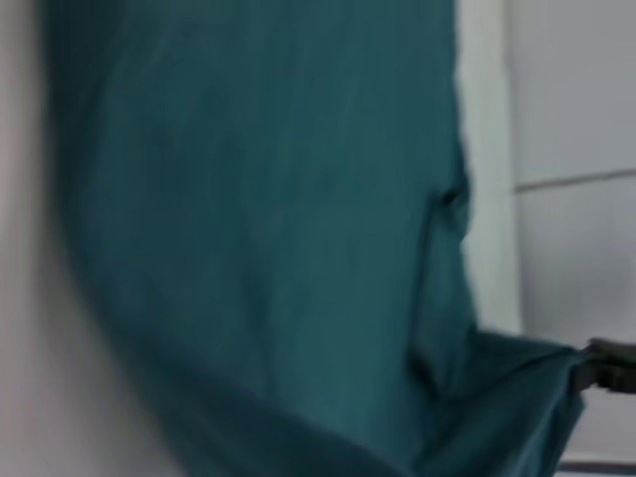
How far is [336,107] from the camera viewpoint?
369 millimetres

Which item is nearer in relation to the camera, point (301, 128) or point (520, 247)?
point (301, 128)

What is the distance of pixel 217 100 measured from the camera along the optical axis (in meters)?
0.26

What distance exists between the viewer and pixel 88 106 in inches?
7.94

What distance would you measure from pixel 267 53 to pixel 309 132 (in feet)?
0.17

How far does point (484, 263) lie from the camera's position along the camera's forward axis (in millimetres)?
687

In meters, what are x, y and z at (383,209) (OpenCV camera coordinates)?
(0.051, -0.024, 0.426)

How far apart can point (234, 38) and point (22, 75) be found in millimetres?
113

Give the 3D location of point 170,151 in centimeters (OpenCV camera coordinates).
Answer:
(-5.5, -3.5, 23.5)

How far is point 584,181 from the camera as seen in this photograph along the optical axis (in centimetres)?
84.2

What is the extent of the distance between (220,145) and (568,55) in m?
0.75

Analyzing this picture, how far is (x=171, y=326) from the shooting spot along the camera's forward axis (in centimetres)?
22.9

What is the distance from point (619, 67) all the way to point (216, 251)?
0.77 metres

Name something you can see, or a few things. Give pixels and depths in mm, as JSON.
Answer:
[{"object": "shirt", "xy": [269, 219], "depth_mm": 296}]

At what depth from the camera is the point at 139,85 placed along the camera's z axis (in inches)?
8.73

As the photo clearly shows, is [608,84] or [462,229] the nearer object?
[462,229]

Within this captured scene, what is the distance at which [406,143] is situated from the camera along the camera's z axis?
1.554ft

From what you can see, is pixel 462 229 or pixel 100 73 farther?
pixel 462 229
